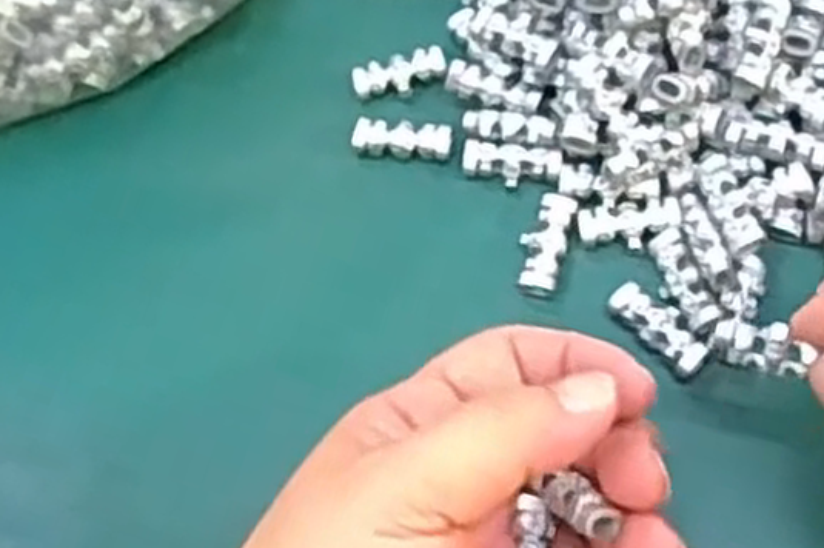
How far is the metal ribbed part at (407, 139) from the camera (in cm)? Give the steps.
Edges: (351, 135), (452, 144)
Physical size ≈ 3.1 cm
Apparent size = √((452 − 351)² + (144 − 135)²) = 101 px
Focal length ≈ 1170 px
Distance = focal length × physical size / apparent size = 1170 × 3.1 / 101 = 35.9 cm
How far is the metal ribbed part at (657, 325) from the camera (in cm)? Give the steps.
Edges: (618, 287), (702, 368)
Physical size ≈ 3.2 cm
Apparent size = √((702 − 618)² + (368 − 287)²) = 117 px
Distance = focal length × physical size / apparent size = 1170 × 3.2 / 117 = 32.0 cm
